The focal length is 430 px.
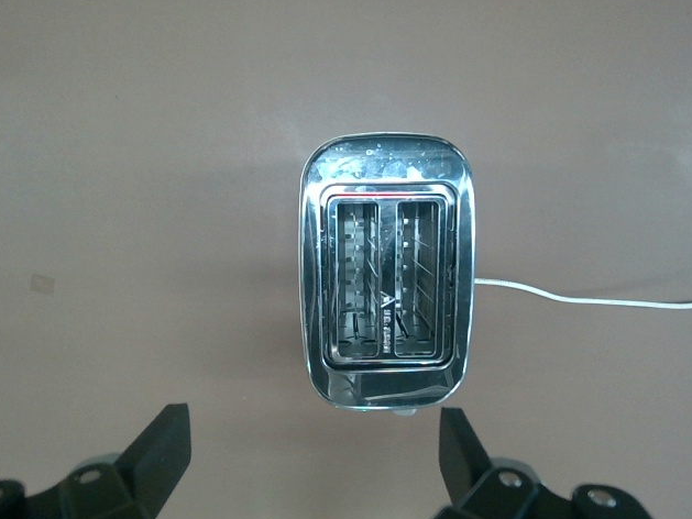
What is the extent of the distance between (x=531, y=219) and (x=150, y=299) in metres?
0.513

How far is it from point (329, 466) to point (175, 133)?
1.613 ft

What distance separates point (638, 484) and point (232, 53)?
0.812 metres

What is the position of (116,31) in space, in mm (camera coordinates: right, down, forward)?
(-281, -279, 517)

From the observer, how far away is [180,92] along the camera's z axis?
52.8 cm

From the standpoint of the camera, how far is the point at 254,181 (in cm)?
54.3

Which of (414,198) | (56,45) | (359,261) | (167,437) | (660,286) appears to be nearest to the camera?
(167,437)

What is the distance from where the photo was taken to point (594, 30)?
1.727ft

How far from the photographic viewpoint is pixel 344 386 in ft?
1.277

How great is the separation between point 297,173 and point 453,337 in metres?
0.286

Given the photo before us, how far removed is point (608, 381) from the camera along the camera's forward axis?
58.6cm

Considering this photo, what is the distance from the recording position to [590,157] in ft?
1.792

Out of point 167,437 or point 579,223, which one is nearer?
point 167,437

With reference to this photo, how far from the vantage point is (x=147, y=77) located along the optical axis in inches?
20.65

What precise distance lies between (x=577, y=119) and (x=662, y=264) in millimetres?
229

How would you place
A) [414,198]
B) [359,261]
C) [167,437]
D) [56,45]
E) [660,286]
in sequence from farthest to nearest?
[660,286], [56,45], [359,261], [414,198], [167,437]

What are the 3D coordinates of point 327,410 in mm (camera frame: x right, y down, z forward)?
(-26, 208, 583)

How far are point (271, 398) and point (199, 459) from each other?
0.135 m

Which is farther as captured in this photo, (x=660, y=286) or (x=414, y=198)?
(x=660, y=286)

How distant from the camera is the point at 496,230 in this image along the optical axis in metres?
0.557

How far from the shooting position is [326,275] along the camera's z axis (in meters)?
0.376

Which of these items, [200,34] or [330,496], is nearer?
[200,34]

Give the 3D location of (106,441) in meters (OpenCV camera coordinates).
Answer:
(-0.331, 0.252, 0.581)
